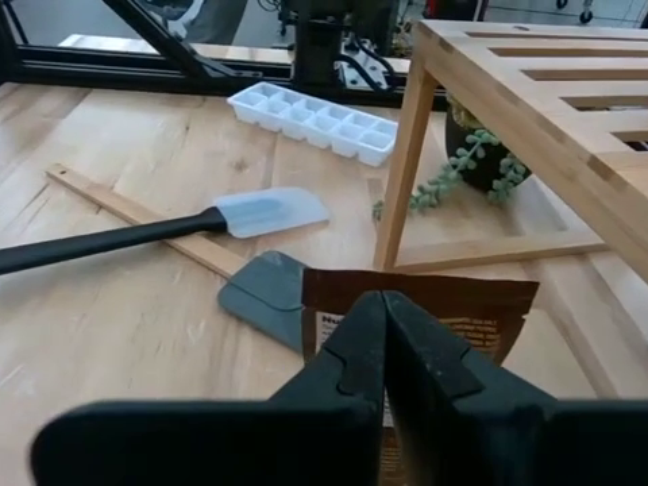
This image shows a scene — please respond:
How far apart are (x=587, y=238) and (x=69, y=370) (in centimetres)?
39.1

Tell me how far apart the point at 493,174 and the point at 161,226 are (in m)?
0.278

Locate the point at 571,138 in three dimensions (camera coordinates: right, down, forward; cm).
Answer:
(8.2, -3.5, 14.2)

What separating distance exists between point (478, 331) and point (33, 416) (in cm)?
22.4

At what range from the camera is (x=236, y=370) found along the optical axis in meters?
0.255

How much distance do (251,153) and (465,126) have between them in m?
0.205

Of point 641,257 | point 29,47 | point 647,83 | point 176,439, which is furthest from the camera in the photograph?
point 29,47

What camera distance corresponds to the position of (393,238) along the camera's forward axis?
301 mm

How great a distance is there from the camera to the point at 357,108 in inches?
20.95

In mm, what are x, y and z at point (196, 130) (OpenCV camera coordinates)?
(-133, -118, 470)

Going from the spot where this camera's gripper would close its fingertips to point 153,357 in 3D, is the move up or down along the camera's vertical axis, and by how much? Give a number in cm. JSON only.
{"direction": "down", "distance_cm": 4.7}

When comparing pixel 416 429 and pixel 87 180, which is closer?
pixel 416 429

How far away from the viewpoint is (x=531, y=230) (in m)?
0.378

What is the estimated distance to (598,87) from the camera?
182 mm

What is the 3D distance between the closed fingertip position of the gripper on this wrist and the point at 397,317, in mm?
21

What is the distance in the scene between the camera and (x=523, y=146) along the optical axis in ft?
0.547

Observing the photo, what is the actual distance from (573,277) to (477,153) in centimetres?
12.8

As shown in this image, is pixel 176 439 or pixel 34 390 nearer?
pixel 176 439

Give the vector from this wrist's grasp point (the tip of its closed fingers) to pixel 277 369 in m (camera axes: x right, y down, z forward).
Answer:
(-0.042, 0.054, 0.148)

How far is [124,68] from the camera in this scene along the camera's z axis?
1.755 feet

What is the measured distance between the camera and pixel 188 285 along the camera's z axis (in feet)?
0.991

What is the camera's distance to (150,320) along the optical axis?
0.278 meters

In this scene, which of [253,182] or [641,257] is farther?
[253,182]

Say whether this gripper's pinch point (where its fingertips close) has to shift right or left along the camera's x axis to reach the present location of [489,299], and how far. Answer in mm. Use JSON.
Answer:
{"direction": "right", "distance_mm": 36}

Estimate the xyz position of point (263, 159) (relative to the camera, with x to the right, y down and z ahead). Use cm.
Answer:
(-5.8, -8.1, 43.5)

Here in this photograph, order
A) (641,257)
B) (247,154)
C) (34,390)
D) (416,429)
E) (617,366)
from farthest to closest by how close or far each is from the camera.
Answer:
(247,154), (617,366), (34,390), (641,257), (416,429)

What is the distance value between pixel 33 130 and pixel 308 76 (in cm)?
29.4
